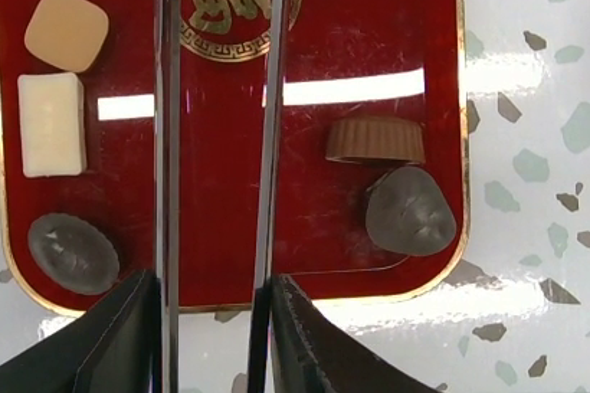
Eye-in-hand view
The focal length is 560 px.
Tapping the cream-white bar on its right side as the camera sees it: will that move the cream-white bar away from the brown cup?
Yes
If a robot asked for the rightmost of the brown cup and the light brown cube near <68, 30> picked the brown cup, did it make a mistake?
No
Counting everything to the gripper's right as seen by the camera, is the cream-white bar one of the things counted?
No
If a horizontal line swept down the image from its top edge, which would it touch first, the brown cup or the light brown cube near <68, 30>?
The light brown cube
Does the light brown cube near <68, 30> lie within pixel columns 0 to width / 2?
Yes
